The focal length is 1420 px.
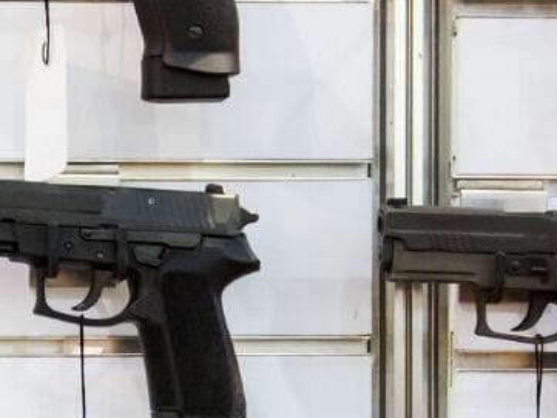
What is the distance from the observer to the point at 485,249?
2.51m

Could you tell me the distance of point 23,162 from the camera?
2.59 meters

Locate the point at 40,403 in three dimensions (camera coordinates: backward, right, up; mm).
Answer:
(-2599, -440, -360)

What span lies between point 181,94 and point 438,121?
505 millimetres

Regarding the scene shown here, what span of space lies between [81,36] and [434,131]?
2.24 feet

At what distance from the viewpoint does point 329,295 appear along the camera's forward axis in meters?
2.65

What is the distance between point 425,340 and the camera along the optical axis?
8.82ft

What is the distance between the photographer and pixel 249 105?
2.63 meters

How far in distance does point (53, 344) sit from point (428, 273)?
0.70 metres

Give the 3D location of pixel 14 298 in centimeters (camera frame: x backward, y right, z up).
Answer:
(-260, -49, -17)

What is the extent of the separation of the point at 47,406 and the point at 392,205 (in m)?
0.73

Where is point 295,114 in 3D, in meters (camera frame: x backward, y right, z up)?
(-2.65, 0.03, 0.17)

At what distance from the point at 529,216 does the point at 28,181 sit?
2.93ft

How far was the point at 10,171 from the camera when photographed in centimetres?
259

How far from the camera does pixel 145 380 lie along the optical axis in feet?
8.54

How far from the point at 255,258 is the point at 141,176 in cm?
28

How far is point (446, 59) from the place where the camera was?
2670 millimetres

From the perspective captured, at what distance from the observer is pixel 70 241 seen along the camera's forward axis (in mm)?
2442
